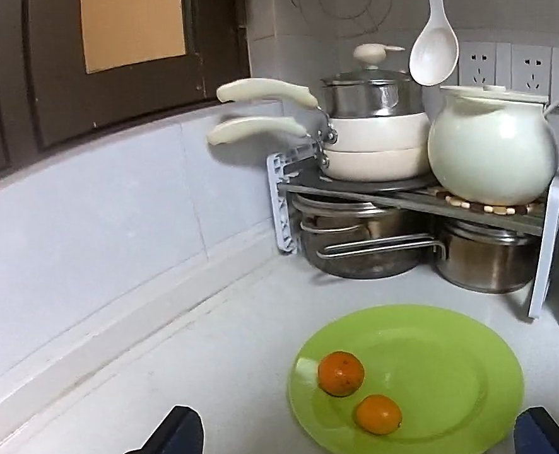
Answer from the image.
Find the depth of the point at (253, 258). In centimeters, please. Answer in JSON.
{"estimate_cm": 60.0}
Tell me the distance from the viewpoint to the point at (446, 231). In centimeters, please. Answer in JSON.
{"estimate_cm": 46.5}
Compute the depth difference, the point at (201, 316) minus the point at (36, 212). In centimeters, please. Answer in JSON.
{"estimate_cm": 13.4}
